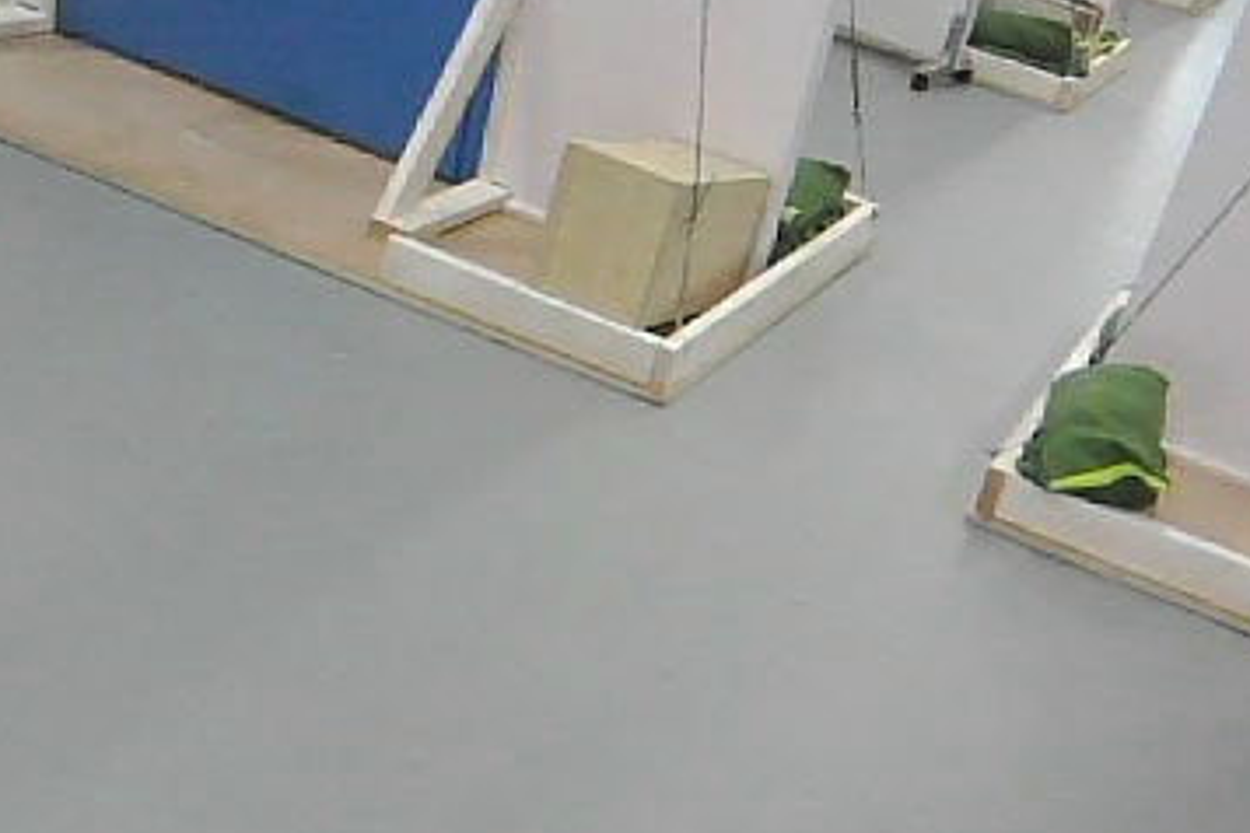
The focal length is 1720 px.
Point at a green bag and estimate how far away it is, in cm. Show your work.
Location: (1094, 449)
Edges: (1031, 437), (1160, 437)
Span in the image = 1160 - 1031 = 129 px
Physical span: about 19.8 cm
Distance = focal length * physical span / span in the image = 1720 * 19.8 / 129 = 264.0 cm
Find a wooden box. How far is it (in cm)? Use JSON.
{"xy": [628, 264], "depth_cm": 277.7}
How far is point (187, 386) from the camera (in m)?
2.44
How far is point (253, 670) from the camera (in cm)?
187.6
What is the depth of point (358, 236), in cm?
303.2
